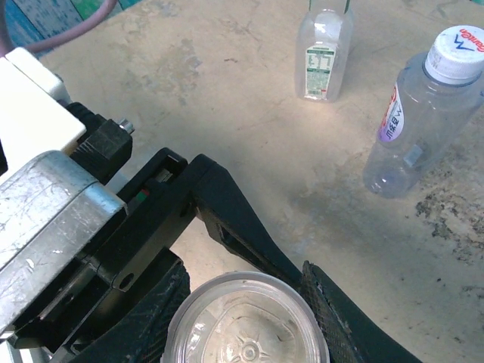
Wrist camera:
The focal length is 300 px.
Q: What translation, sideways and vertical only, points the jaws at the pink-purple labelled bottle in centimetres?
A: 12 cm right / 2 cm up
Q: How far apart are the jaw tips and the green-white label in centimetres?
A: 30 cm
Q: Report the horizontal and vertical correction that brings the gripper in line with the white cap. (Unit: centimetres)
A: 12 cm right / 6 cm up
